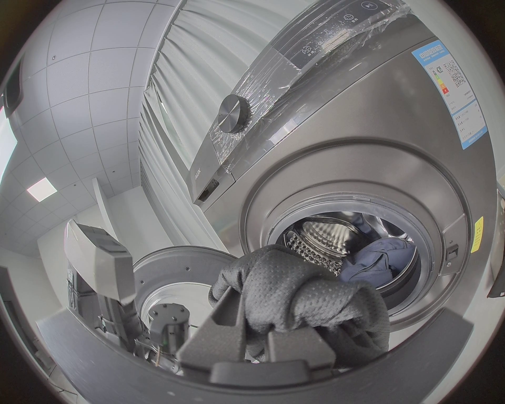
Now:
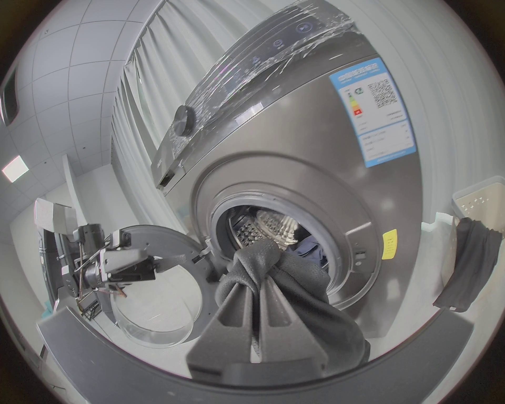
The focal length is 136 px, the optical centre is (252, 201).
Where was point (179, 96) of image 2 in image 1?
[205, 113]
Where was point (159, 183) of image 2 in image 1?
[197, 197]
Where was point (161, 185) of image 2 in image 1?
[199, 199]
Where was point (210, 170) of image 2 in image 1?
[272, 173]
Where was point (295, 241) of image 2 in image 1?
[347, 252]
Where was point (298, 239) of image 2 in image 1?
[351, 250]
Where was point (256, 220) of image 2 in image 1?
[303, 232]
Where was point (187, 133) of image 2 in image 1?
[238, 129]
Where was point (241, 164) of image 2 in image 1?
[320, 159]
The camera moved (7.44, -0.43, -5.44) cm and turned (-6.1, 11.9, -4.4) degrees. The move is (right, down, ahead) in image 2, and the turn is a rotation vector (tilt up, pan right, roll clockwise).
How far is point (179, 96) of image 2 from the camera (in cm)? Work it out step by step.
Same point in image 1: (205, 113)
Lens distortion: too large to triangulate
Estimated depth ≈ 83.7 cm
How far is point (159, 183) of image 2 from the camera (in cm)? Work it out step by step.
Same point in image 1: (197, 197)
Lens distortion: too large to triangulate
Estimated depth ≈ 37.2 cm
